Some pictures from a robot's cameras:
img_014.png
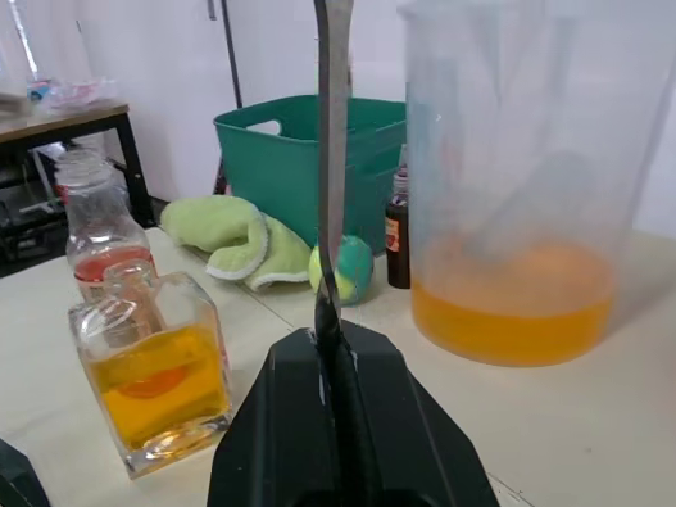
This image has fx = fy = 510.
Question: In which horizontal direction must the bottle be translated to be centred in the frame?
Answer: right

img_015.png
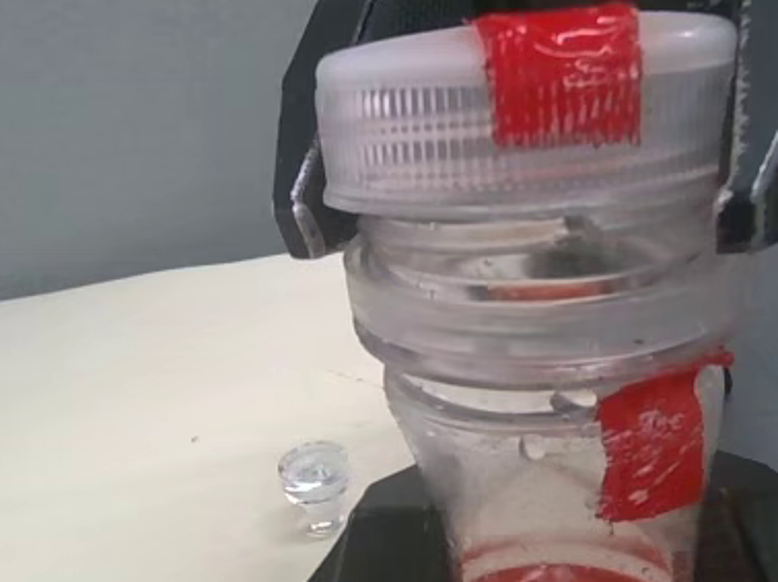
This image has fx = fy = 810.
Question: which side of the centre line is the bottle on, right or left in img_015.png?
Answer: right

